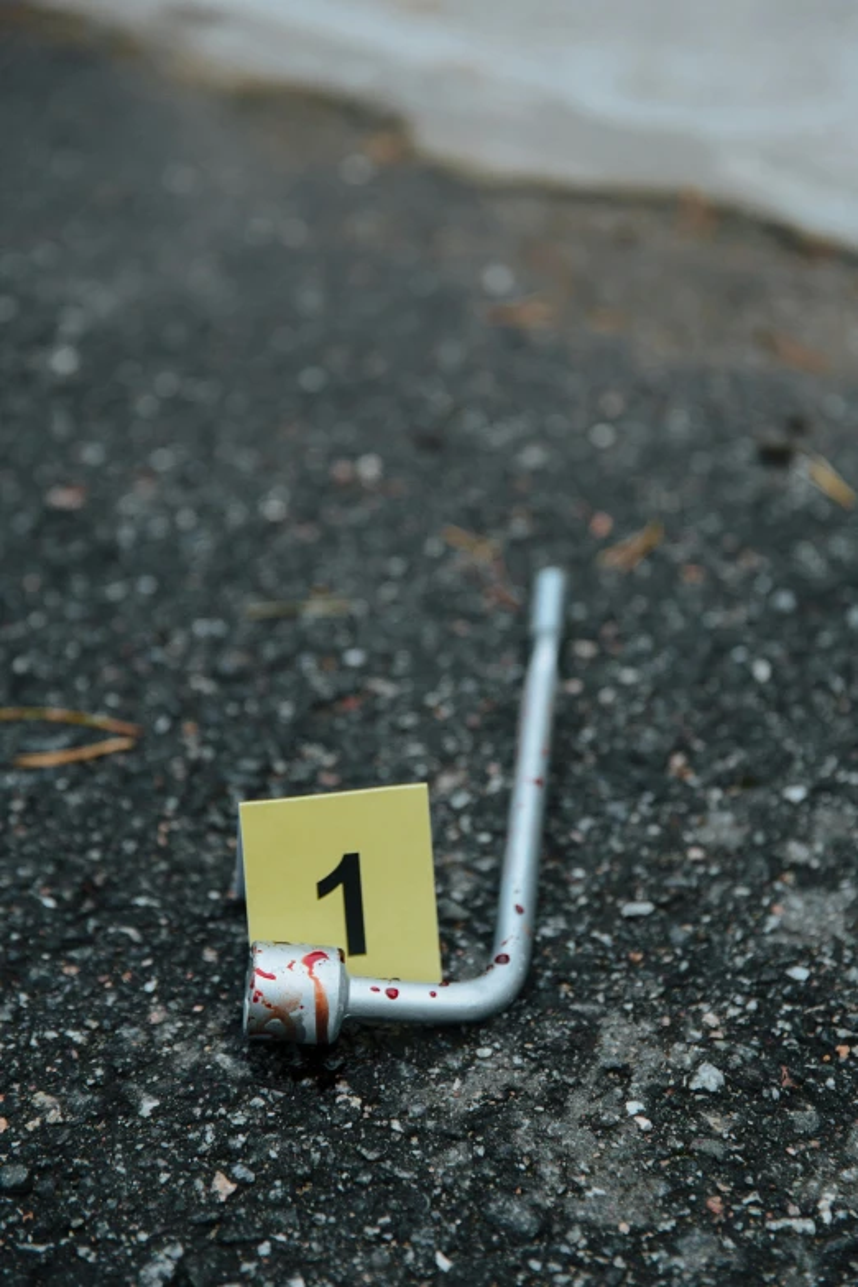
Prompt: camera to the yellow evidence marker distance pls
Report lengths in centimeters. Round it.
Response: 66 centimetres

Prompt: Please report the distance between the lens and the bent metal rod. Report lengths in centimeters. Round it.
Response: 63 centimetres

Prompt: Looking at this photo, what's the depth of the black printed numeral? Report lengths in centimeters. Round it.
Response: 66 centimetres

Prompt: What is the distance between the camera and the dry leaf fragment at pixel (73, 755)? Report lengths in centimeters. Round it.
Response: 77 centimetres

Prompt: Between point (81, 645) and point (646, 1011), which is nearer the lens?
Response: Point (646, 1011)

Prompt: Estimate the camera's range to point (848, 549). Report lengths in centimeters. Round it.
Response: 87 centimetres

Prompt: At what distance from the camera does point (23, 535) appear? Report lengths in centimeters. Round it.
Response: 89 centimetres

